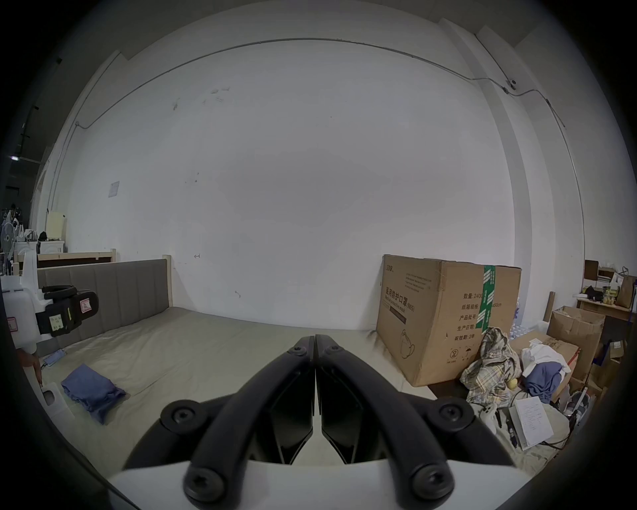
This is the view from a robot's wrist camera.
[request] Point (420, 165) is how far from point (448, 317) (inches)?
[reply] 41.8 in
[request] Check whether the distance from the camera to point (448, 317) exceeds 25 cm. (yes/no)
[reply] yes
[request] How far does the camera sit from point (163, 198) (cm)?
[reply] 112.7 cm
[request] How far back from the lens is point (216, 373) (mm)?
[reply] 552 mm
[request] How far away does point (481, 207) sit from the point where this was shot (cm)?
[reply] 112.0 cm
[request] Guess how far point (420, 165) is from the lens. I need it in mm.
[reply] 1117 mm
